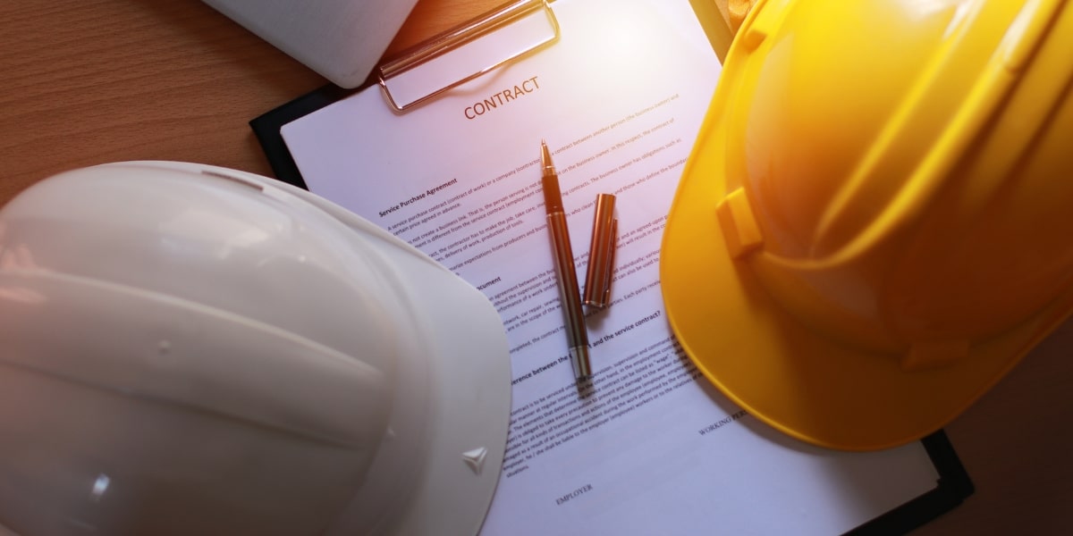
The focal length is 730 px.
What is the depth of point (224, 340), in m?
0.264
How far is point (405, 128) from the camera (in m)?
0.388
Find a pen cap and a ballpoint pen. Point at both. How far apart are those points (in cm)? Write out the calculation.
Pen cap: at (601, 253), depth ≈ 37.3 cm
Ballpoint pen: at (565, 267), depth ≈ 37.2 cm
Offset across the image ≈ 1.9 cm
Depth offset = 37.3 - 37.2 = 0.1 cm
Straight-line distance = √(offset across the image² + depth offset²) = √(1.9² + 0.1²) = 1.9 cm
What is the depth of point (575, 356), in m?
0.369
